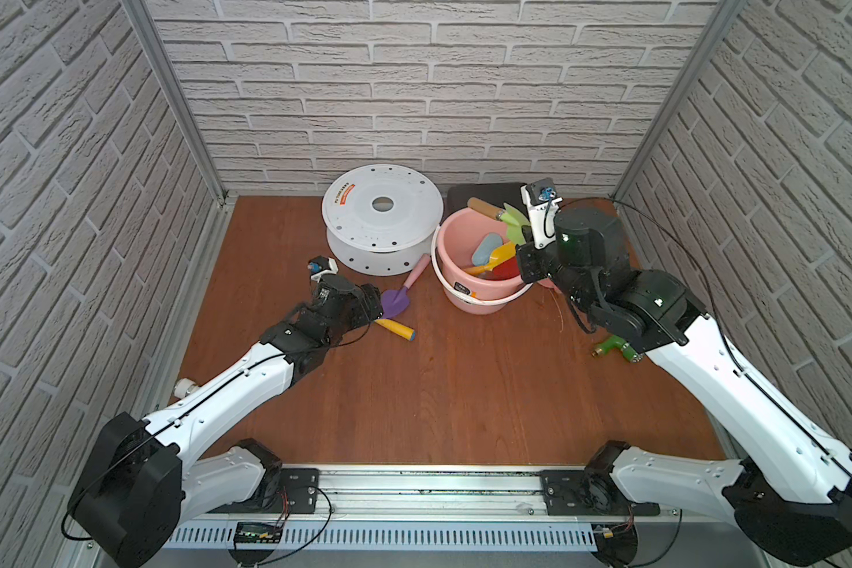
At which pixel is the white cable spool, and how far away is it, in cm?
(379, 221), 104.6 cm
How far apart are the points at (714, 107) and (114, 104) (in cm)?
122.5
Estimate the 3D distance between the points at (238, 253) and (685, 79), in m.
1.156
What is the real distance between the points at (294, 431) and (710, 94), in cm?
112.4
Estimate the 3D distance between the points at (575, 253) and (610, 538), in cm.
58.5
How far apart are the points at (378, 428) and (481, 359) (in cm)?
26.5
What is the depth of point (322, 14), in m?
0.870
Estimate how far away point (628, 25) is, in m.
0.886
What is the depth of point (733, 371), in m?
0.416
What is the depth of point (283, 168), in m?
1.193
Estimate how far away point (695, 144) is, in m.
0.953
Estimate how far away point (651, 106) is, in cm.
103.6
